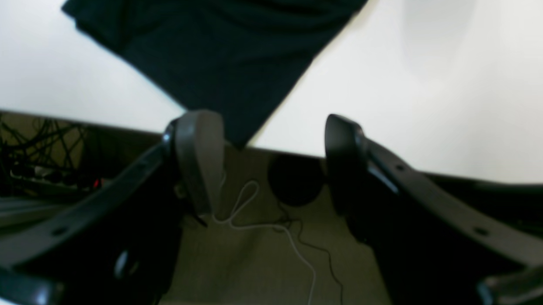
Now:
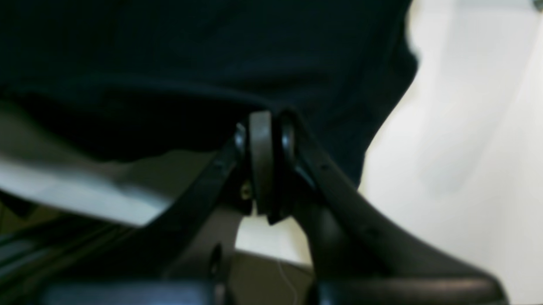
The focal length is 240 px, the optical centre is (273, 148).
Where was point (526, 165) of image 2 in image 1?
[502, 51]
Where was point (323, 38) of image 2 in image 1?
out of view
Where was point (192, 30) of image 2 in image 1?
out of view
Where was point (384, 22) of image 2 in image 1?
out of view
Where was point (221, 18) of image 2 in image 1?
out of view
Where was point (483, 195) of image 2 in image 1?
[467, 80]
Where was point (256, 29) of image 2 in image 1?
out of view
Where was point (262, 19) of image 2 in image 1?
out of view
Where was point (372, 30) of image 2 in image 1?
out of view
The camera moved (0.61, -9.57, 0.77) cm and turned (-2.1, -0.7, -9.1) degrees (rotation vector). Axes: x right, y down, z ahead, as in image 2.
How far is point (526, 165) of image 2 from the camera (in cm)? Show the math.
In image 1: (502, 51)
Lens distortion: small
Corrected for the turn = (502, 51) rotated by (2.1, 0.7, 9.1) degrees = (524, 78)
Shift in y = 78 - 165 = -87 px
Pixels from centre = 78 - 148 = -70 px
Depth = (focal length * move down - pixels from centre * move ahead) / shift = (240 * (-9.57) - (-70) * 0.77) / (-87) = (-2296.8 - (-53.9)) / (-87) = -2242.9 / (-87) = 25.8 cm
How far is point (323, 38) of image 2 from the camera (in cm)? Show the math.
In image 1: out of view, so can't triangulate
Depth by eye: about 21.2 cm
